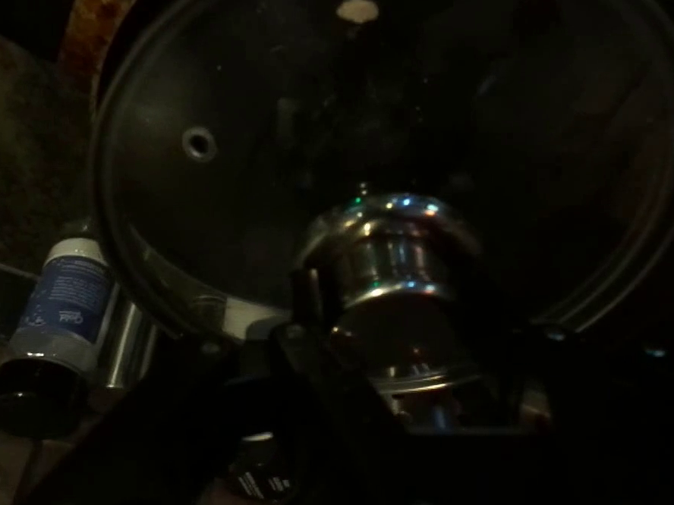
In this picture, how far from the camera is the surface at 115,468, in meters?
Somewhere near 0.082 meters.
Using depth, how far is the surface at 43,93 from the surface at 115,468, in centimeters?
Close to 22.8 centimeters.
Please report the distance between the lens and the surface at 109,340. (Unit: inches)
That's 11.7 inches.
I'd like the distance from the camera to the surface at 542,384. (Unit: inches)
It's roughly 4.1 inches from the lens.
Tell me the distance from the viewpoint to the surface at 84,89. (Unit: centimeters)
The depth is 25.2 centimeters.
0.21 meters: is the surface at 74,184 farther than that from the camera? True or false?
true
